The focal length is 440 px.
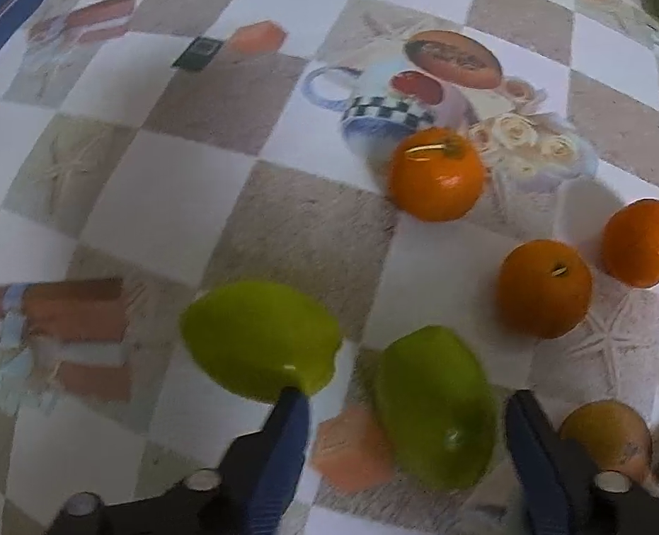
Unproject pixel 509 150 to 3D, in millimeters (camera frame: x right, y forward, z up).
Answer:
(81, 182, 55)

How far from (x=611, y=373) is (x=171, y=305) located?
0.181 meters

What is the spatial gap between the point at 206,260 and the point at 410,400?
3.77 inches

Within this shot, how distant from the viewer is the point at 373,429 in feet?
0.481

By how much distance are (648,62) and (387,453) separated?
28.5cm

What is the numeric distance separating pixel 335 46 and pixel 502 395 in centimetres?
18.2

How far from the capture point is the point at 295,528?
13.5 centimetres

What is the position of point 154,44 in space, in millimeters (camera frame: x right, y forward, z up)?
(-103, 209, 124)

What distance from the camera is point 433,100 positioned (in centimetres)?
19.1

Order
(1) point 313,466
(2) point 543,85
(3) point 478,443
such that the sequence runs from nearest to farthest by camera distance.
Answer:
(3) point 478,443 < (1) point 313,466 < (2) point 543,85

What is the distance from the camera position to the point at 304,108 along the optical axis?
0.625 ft

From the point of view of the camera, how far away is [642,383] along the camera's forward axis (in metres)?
0.148

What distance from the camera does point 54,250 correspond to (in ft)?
0.563

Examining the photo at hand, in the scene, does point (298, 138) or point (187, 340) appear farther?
point (298, 138)

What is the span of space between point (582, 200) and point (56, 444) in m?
0.256

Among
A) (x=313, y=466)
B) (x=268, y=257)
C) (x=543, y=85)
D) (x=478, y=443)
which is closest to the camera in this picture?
(x=478, y=443)

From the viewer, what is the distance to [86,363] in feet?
0.509

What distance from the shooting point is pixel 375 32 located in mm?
207

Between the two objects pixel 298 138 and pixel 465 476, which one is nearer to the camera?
pixel 465 476

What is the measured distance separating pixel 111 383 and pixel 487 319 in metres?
0.150

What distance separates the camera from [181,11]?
0.217 metres

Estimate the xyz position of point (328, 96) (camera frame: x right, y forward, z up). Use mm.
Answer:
(-3, 192, 79)

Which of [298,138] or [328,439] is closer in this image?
[328,439]
